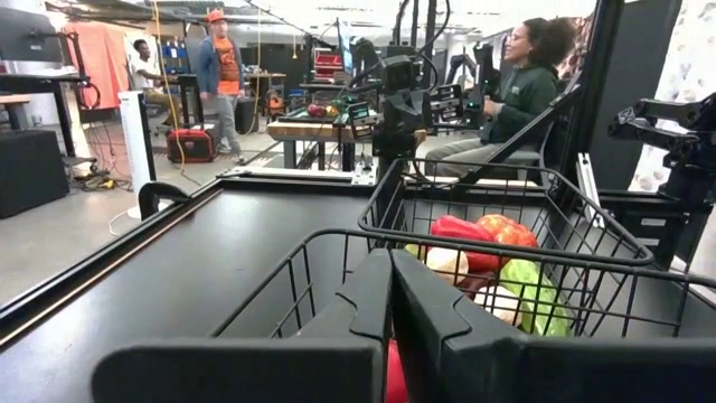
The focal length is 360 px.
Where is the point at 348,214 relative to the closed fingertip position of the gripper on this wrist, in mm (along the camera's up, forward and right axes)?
(2, 540, -31)

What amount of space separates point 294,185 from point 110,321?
1.516 ft

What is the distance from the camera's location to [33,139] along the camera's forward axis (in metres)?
2.76

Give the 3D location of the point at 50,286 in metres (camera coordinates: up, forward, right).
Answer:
(-0.088, 0.389, -0.336)

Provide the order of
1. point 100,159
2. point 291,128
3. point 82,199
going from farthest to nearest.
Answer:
point 100,159 → point 82,199 → point 291,128

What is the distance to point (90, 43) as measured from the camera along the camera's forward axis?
3.37 metres

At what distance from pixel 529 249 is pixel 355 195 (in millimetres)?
513

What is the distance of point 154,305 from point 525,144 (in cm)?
66.6

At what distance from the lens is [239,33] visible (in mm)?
4155

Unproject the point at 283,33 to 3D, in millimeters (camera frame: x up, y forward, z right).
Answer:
(1974, 4149, -883)

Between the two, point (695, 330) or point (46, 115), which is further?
point (46, 115)

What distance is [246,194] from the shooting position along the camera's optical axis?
74.1 centimetres

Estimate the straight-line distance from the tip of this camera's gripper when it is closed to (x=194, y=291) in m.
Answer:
0.37

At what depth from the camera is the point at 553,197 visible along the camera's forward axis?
73.5cm

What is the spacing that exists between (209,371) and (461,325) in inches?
1.70

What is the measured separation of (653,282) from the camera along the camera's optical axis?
0.46 metres

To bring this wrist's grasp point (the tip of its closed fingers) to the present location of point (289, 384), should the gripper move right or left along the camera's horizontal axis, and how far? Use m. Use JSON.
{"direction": "left", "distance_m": 0.017}

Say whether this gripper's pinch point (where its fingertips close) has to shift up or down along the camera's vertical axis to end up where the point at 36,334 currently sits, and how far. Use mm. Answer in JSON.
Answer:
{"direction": "down", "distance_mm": 103}

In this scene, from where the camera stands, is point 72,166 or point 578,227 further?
point 72,166

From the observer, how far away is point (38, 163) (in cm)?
281.4

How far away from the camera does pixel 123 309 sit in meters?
0.38

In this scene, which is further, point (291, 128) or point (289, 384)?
point (291, 128)

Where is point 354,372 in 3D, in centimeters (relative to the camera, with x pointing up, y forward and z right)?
(-1.6, 3.5, -0.1)

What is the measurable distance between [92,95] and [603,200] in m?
4.31

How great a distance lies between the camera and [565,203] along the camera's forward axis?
2.388 feet

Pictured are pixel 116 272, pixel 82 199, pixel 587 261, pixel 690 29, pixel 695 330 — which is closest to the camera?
pixel 587 261

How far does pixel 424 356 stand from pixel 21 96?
4.21 meters
